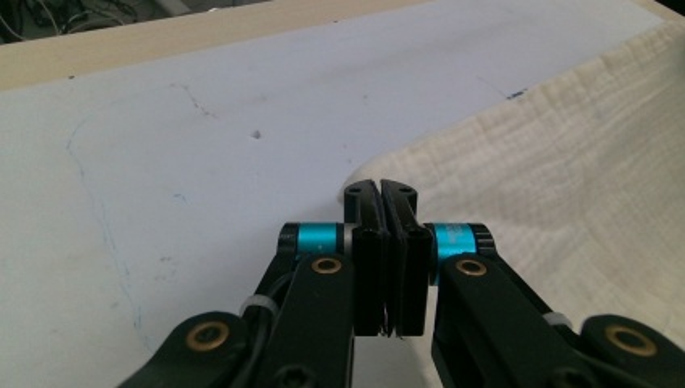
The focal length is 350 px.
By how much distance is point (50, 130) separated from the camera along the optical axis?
0.195 m

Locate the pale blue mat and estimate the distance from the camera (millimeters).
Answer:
(202,146), 205 millimeters

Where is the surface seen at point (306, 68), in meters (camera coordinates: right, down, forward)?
(-0.027, -0.094, 0.261)

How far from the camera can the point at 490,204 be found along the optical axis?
193mm

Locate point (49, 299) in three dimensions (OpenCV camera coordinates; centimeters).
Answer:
(-12.3, 4.4, 14.6)

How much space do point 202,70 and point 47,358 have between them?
0.185 meters

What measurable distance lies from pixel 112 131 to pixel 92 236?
6.9 centimetres

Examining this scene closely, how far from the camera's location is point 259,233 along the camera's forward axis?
0.178 m

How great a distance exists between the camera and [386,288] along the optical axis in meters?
0.088

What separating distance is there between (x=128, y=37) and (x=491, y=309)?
0.298 m

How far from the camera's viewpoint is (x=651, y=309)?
18.9 cm

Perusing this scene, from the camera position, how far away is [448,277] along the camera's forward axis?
2.78 inches

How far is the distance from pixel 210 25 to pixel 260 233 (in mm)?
195

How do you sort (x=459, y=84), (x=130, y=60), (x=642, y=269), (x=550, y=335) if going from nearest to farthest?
(x=550, y=335) → (x=642, y=269) → (x=130, y=60) → (x=459, y=84)

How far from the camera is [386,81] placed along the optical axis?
0.876 feet

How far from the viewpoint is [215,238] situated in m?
0.173

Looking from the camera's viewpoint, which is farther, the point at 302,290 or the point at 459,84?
the point at 459,84

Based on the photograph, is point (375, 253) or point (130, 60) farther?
point (130, 60)
